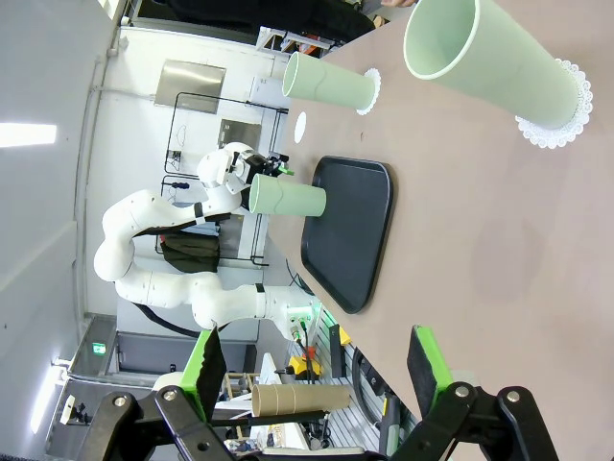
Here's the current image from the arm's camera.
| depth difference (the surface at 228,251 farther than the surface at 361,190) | 3.84 m |
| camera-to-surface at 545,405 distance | 0.24 m |
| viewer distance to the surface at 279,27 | 2.13 m |
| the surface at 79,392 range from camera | 3.10 m |
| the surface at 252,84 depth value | 4.01 m |
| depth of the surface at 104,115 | 3.49 m |
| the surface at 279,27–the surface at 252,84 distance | 2.00 m |
